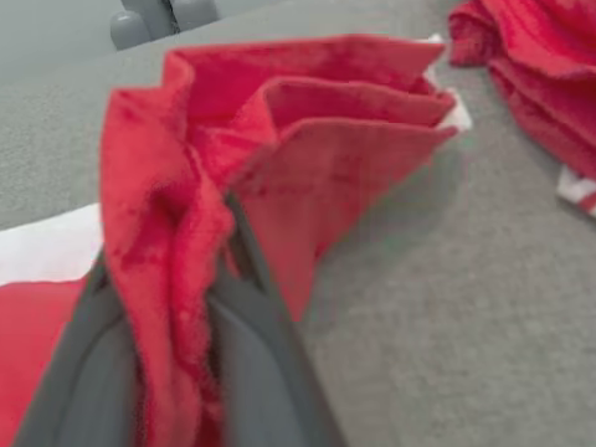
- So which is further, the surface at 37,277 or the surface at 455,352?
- The surface at 37,277.
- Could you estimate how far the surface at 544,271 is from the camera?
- Around 165 millimeters.
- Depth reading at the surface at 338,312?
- Around 168 millimeters.
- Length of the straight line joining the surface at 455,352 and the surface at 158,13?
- Around 509 millimeters.
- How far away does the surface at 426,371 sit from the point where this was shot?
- Around 154 millimeters.
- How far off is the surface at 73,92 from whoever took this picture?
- Around 278 millimeters.
